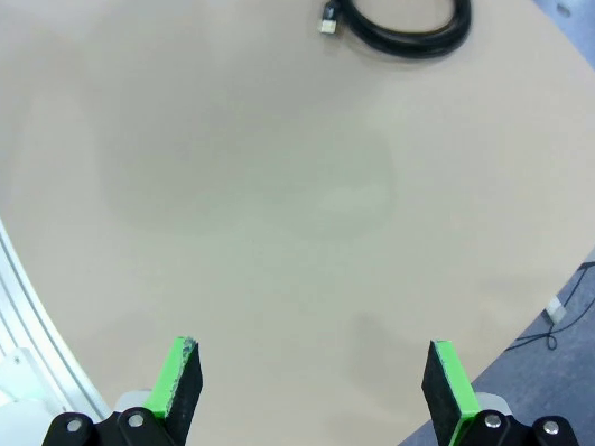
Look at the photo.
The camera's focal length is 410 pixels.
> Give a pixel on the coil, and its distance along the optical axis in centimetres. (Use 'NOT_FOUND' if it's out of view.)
x=400, y=3, 35.6 cm
